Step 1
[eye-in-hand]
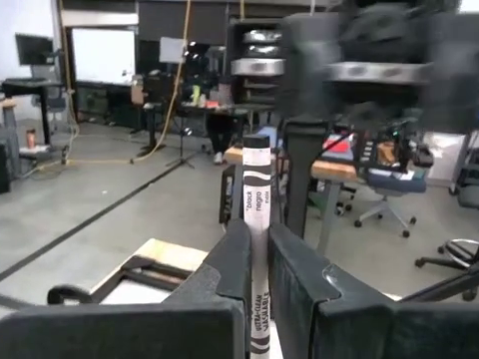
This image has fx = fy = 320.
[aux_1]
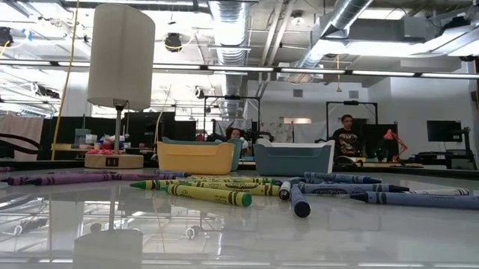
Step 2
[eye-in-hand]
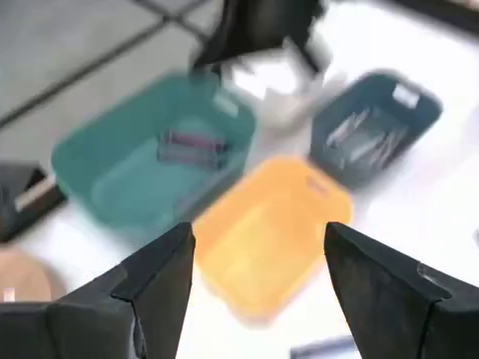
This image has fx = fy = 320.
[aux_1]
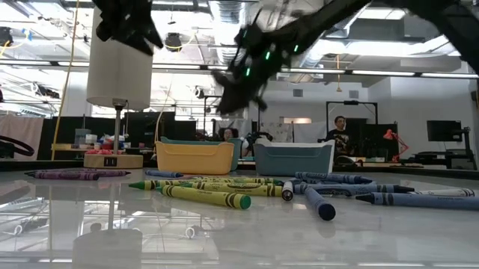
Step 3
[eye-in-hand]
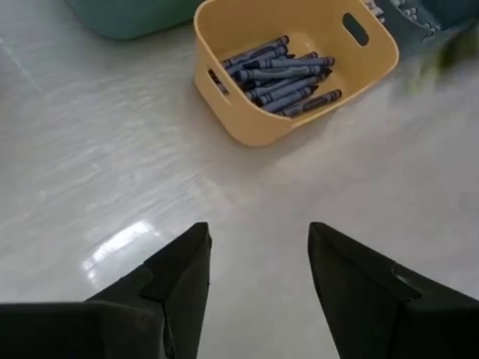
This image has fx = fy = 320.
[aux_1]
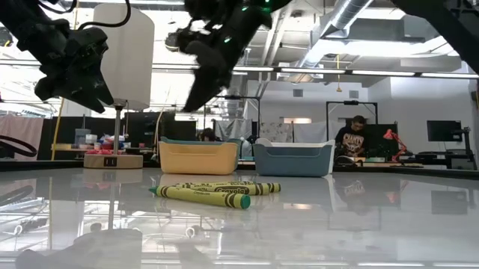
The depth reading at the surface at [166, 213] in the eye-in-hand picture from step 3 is 0.2 m.
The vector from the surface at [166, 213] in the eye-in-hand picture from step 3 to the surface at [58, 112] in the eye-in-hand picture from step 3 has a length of 0.1 m.
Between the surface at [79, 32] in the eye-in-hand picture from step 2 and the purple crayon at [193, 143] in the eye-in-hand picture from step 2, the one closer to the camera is the purple crayon at [193, 143] in the eye-in-hand picture from step 2.
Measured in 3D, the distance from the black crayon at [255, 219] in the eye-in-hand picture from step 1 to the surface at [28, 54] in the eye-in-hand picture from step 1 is 3.5 m.
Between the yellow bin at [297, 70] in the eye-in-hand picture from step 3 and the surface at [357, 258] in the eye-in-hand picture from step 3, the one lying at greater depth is the yellow bin at [297, 70] in the eye-in-hand picture from step 3.
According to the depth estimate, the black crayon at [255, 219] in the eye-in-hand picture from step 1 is 0.1 m from the camera.
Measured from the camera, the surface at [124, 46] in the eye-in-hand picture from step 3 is 0.3 m away.
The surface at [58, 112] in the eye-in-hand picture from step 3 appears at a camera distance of 0.2 m.
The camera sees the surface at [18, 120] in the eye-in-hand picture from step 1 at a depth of 3.4 m.
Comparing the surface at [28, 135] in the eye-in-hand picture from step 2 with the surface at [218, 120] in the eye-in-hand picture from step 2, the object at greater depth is the surface at [28, 135] in the eye-in-hand picture from step 2.
